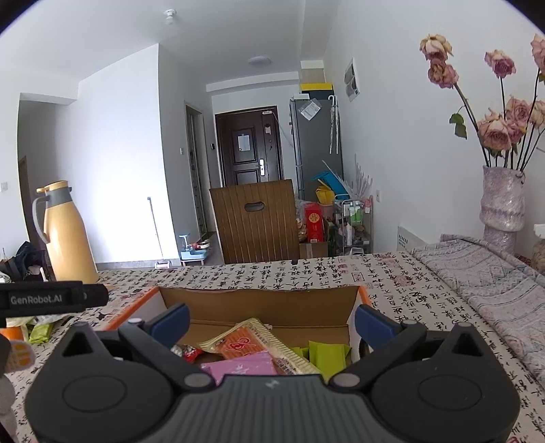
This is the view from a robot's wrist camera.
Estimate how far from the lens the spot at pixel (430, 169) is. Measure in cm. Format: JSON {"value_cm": 94.9}
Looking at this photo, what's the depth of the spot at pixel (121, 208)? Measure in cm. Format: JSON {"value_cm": 257.7}
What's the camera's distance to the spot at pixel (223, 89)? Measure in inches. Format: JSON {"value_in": 150.4}
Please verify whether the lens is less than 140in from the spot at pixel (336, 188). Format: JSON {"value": true}
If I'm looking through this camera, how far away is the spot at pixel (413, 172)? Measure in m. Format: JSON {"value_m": 1.127}
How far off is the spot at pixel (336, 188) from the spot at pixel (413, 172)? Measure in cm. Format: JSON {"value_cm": 136.1}
